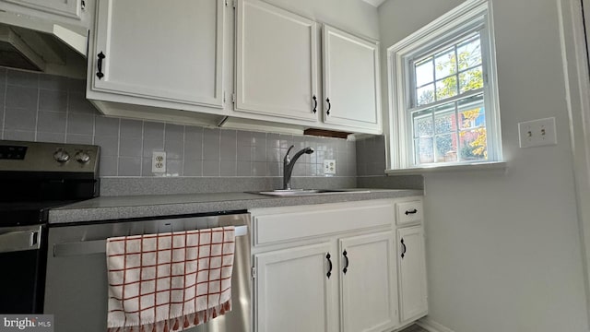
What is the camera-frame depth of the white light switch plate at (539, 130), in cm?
120.1
